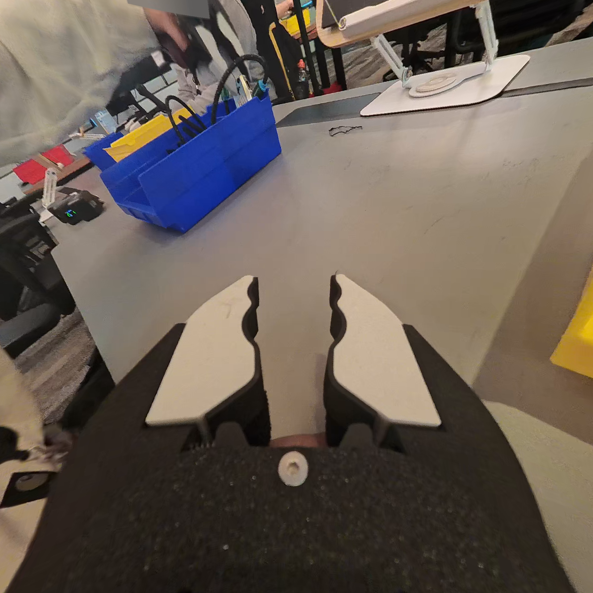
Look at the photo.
### Determine whether the spot at pixel <142, 254> is positioned farther from the camera than the spot at pixel <352, 94>. (Y/N)
N.

### farther from camera: the blue bin at <208, 173> or the spot at pixel <278, 46>?
The spot at pixel <278, 46>.

### Is the spot at pixel <41, 41> further back in the scene than the white stand at <449, 83>? (Y/N)
N.

### Depth estimate for the spot at pixel <124, 45>, please.
38.4 centimetres.

### Are the camera and the spot at pixel <424, 159> separated by more than 20 centimetres? (Y/N)
Y.

### Distance of the spot at pixel <161, 228> relative to the white stand at <449, 83>?
56.0 centimetres.

### How far from the camera would you say the spot at pixel <161, 228> is?
46.8 centimetres.

